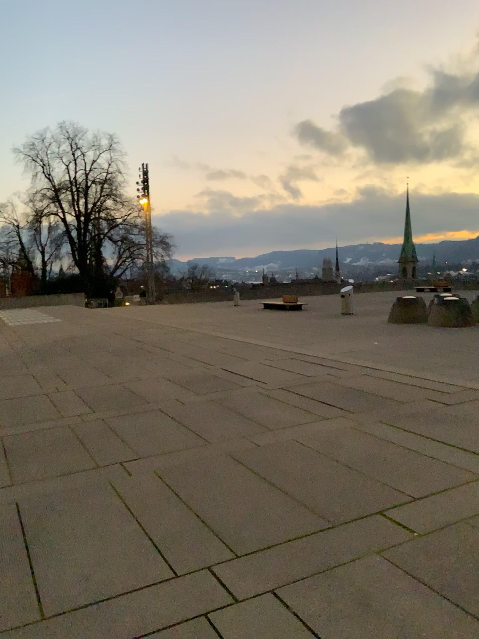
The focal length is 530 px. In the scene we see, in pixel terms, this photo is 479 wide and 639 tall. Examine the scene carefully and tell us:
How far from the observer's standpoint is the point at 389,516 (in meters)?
3.67

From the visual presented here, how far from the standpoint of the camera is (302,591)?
9.43 feet

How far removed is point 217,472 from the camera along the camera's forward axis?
4633mm

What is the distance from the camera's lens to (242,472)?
461 cm

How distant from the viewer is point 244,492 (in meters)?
4.20

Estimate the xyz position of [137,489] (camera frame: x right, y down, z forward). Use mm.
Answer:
(-832, 1452, 4363)

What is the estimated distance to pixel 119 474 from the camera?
4691 mm

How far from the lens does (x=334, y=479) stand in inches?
170

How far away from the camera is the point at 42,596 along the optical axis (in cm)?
292

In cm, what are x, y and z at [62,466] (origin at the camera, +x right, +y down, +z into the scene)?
(-162, 142, 489)

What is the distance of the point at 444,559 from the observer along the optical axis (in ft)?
10.2

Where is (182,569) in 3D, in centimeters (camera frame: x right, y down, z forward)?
(-33, 152, 315)

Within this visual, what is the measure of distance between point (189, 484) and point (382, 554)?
5.74 feet

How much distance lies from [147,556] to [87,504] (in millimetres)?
991
